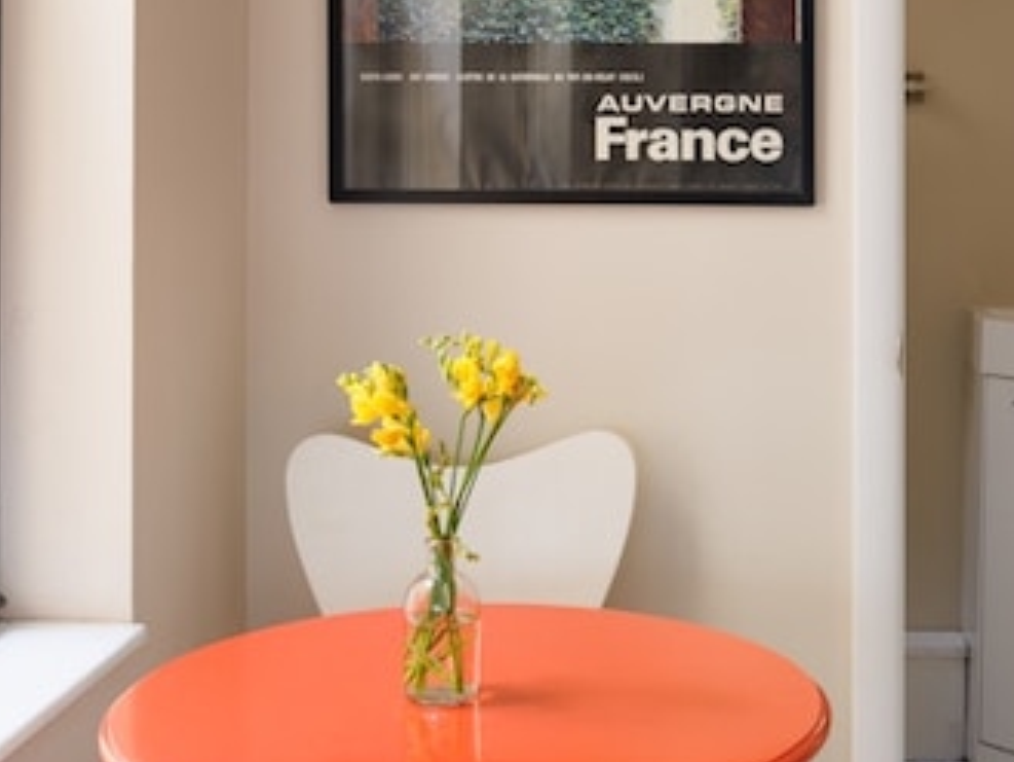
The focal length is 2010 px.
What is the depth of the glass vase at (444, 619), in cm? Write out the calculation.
Opposite edges: (438, 550), (438, 707)
Actual span ≈ 15.1 cm
Span in the image = 707 - 550 = 157 px
Distance from the camera = focal length * actual span / span in the image = 2010 * 15.1 / 157 = 193.3 cm
